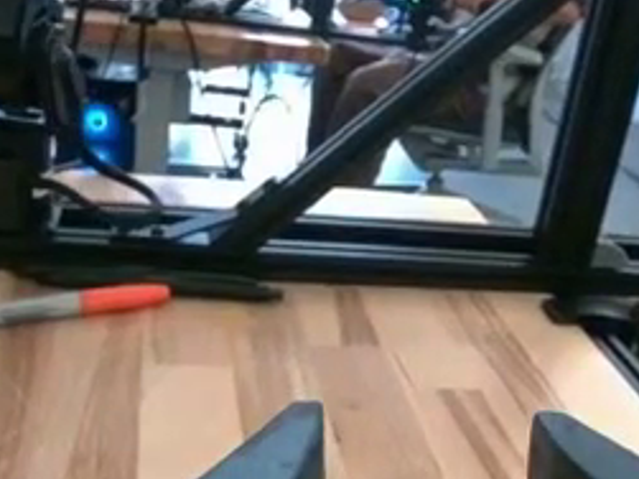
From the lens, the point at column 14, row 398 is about 0.380 m away.
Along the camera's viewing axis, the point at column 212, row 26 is 1.984 m out.
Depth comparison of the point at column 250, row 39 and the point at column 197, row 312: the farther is the point at column 250, row 39.
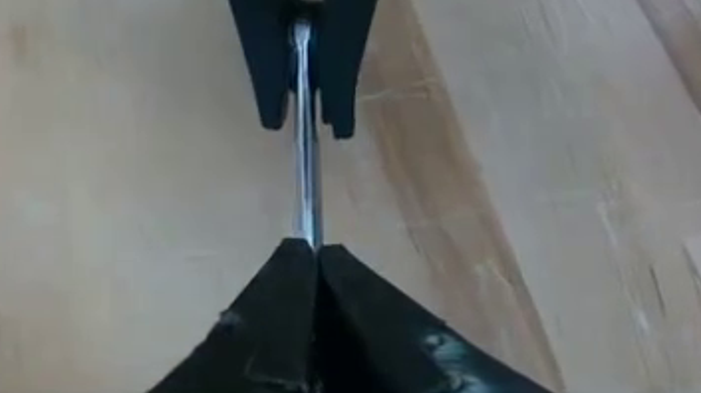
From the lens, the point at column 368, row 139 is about 0.160 m away.
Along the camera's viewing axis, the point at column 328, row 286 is 0.086 m out.
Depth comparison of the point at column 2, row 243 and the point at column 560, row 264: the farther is the point at column 560, row 264.
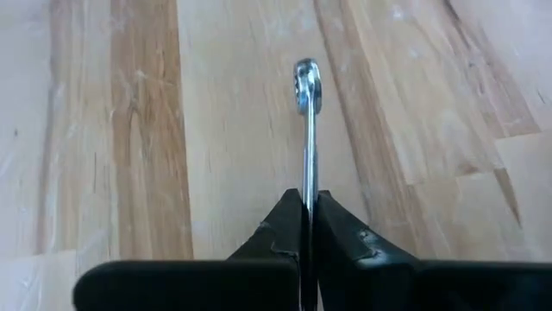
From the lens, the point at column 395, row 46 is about 0.109 m away.
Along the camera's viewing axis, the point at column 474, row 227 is 0.093 m out.
